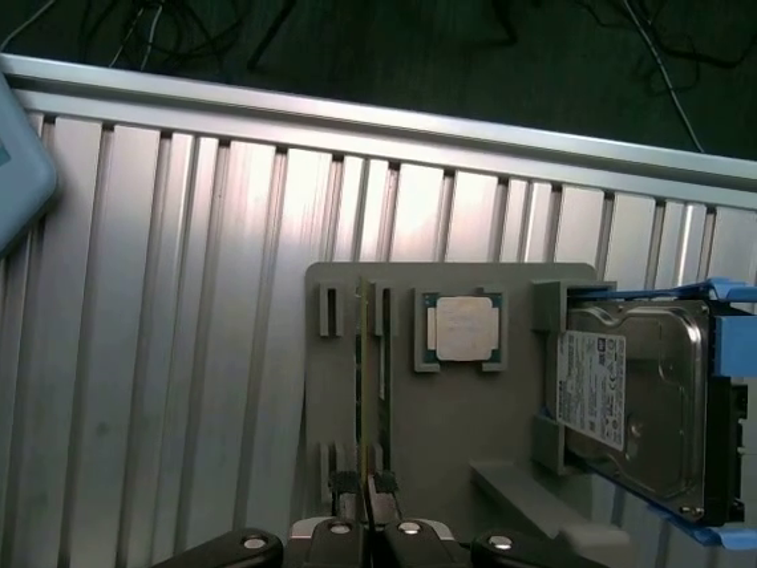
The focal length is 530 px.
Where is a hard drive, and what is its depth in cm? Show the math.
Location: (646, 412)
Endpoints: (648, 499), (653, 300)
Apparent span = √((653 - 648)² + (499 - 300)²) = 199 px
Real span ≈ 9.9 cm
Depth = focal length · real span / apparent span = 530 · 9.9 / 199 = 26.4 cm
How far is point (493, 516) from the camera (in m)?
0.37
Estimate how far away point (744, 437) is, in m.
0.26
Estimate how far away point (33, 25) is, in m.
1.15
